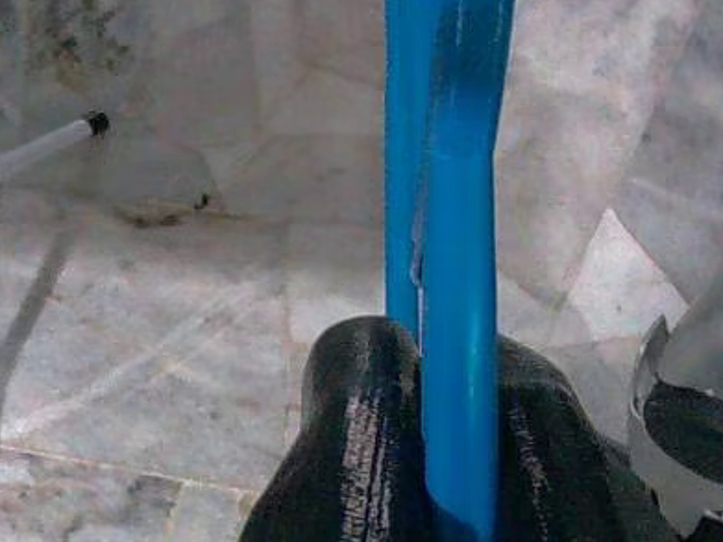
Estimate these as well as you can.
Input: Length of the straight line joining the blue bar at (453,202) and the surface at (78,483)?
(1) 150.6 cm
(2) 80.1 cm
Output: (2) 80.1 cm
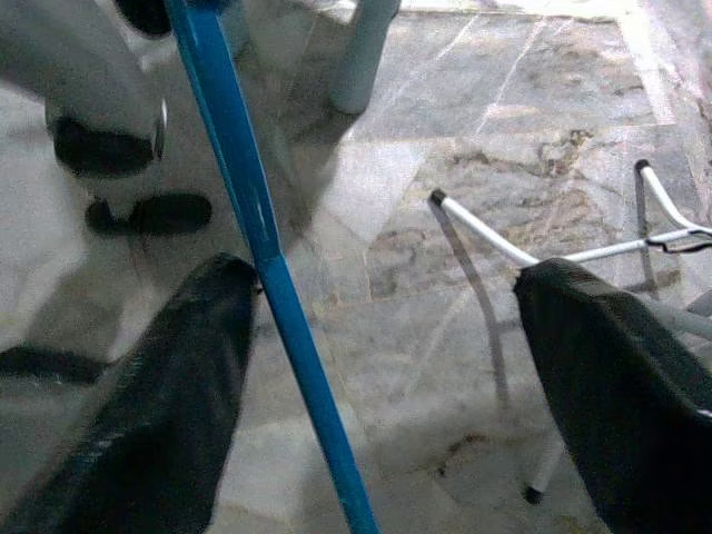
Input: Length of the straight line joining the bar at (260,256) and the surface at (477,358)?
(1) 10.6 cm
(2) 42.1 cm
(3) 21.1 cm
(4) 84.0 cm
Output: (4) 84.0 cm
